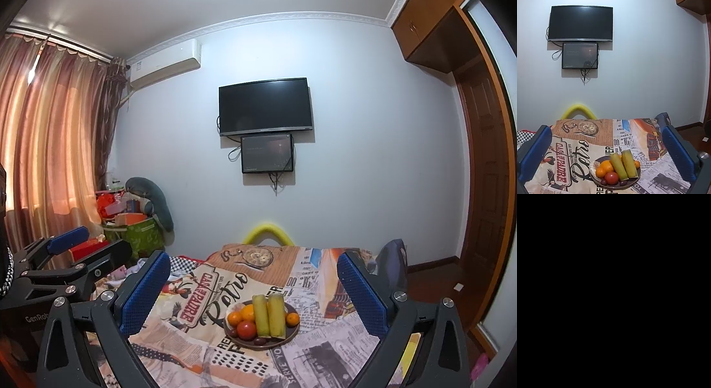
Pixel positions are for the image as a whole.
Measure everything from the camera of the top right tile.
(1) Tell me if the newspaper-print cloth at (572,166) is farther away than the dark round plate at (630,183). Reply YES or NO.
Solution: YES
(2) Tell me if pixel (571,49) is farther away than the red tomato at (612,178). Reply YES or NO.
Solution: YES
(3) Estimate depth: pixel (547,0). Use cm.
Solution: The camera is 119.5 cm from pixel (547,0).
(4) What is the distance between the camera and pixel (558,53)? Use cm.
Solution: Around 138.0 cm.
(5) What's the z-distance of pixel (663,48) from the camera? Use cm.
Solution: About 168.8 cm.
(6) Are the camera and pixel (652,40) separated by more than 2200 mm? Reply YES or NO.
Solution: NO
